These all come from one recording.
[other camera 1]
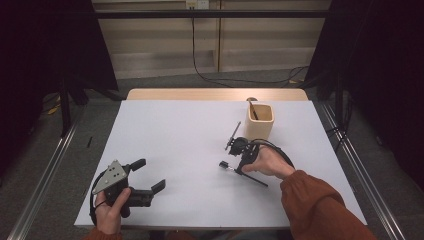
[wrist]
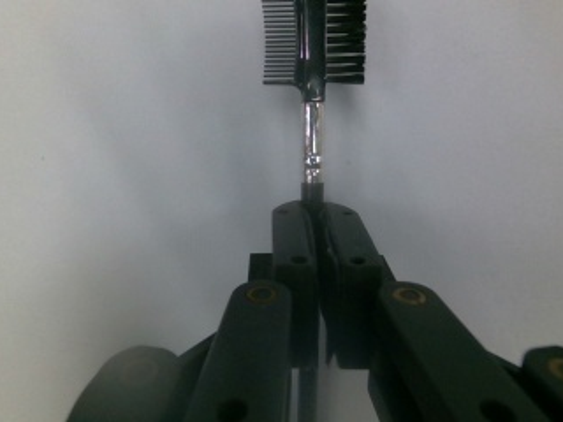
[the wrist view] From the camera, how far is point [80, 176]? approx. 0.121 m
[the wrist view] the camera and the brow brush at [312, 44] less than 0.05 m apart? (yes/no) no
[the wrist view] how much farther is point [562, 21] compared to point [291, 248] approx. 0.021 m
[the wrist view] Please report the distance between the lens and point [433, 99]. approx. 0.106 m
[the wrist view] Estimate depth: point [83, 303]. approx. 0.127 m
